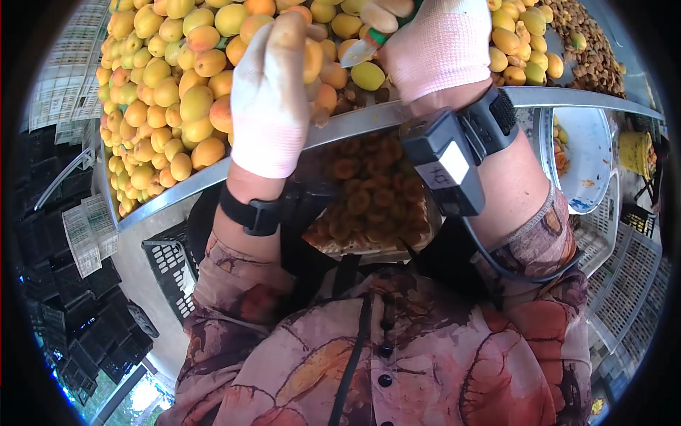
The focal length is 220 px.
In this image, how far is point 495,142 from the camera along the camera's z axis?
0.107 meters

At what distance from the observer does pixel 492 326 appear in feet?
0.474

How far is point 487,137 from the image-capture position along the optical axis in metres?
0.108

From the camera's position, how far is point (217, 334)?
0.169 meters

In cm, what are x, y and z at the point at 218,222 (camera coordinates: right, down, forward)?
(-11.8, 1.2, 17.9)

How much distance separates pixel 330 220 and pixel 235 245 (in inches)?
12.05

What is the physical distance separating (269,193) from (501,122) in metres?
0.174

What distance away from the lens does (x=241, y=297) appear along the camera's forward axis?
197 mm

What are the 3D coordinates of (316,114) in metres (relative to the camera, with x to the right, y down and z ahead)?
(-0.028, -0.093, 0.198)

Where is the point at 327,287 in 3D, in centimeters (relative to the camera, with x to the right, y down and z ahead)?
(-2.6, 11.5, 30.9)

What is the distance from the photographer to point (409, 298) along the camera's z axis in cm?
21.1

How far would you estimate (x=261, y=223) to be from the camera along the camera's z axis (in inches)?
6.95

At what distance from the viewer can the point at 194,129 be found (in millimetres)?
216

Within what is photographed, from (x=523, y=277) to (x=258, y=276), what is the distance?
25.5 cm

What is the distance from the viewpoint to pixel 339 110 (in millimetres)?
232
